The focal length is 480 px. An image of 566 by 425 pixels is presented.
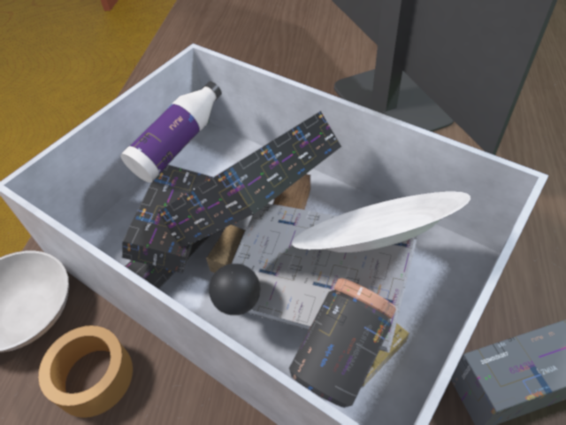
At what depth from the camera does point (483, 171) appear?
25.35 inches

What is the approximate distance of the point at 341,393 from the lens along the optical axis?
0.502 meters

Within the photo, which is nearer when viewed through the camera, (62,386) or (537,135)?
(62,386)

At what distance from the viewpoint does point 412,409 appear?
59.1 cm

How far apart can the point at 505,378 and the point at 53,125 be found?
2.320 m

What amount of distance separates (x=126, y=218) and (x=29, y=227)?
0.518 feet

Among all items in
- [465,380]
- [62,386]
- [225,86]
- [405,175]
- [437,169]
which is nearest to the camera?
[465,380]

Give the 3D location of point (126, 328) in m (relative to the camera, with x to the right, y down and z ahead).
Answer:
(-0.225, 0.165, 0.685)

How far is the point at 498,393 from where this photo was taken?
52.8cm

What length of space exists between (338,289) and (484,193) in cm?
27.6

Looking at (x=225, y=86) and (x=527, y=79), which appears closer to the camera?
(x=225, y=86)

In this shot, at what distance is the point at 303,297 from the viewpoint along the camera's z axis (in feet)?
2.039

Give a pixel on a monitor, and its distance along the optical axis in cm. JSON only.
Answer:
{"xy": [447, 61], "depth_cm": 75.1}

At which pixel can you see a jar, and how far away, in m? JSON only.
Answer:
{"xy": [342, 343], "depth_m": 0.508}

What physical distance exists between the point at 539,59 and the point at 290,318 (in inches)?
32.97

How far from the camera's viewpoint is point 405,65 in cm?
86.9

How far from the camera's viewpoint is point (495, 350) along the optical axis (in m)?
0.559

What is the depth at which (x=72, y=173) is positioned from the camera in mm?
729

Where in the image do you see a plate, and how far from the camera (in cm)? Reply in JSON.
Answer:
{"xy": [381, 223], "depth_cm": 61.4}

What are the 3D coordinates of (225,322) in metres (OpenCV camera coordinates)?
(-0.081, 0.156, 0.679)
